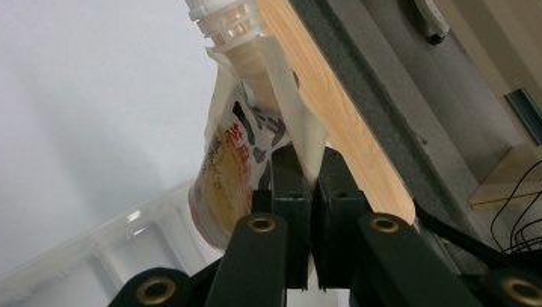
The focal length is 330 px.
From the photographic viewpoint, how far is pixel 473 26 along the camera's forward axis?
1.139 m

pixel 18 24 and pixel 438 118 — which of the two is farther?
pixel 438 118

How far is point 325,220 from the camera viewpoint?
7.7 cm

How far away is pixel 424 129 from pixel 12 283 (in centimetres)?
149.9

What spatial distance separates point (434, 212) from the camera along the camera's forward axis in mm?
1307

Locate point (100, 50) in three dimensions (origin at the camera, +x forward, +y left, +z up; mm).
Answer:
(307, 160, 96)

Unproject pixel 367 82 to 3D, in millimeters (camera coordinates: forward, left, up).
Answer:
(1382, -410, 301)

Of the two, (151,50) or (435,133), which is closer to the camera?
(151,50)

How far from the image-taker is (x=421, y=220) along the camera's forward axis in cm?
124.3

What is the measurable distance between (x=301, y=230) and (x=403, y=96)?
151.5cm

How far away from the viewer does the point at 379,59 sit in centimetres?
146.1

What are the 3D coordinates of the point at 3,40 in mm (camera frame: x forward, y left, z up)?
(276, 224, 95)

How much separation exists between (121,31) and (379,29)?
4.766 ft

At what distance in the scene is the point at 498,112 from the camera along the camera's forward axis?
1.746m

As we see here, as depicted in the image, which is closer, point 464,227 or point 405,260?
point 405,260

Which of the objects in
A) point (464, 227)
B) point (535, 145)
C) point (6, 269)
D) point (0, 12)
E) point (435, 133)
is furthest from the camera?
point (435, 133)

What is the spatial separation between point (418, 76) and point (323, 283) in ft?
5.478

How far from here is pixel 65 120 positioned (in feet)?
0.905

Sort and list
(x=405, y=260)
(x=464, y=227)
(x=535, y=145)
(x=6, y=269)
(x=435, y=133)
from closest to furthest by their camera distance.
(x=405, y=260)
(x=6, y=269)
(x=535, y=145)
(x=464, y=227)
(x=435, y=133)

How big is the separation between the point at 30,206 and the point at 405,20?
179.8cm

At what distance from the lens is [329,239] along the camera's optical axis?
78 mm

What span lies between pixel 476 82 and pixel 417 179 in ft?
2.705

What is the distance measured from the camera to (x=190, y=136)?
31.8 centimetres
